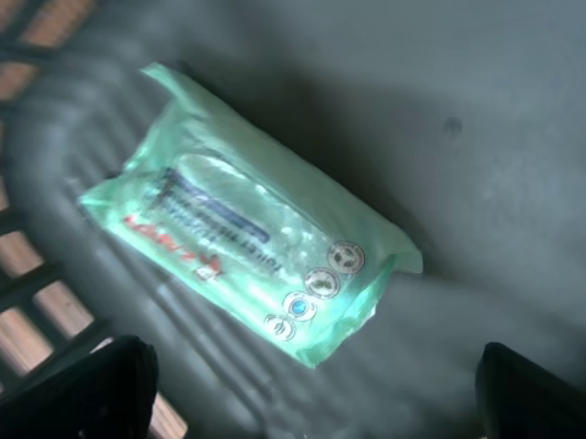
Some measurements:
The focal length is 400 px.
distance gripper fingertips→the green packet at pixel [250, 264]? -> about 0.069 m
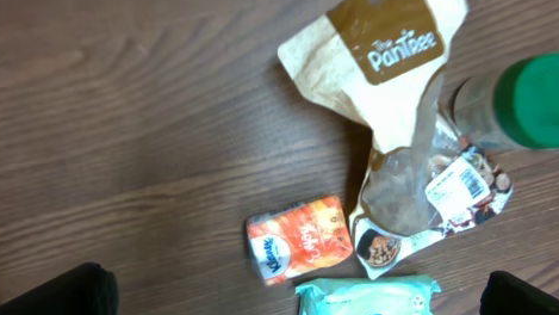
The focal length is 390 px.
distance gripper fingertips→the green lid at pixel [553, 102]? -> about 0.252 m
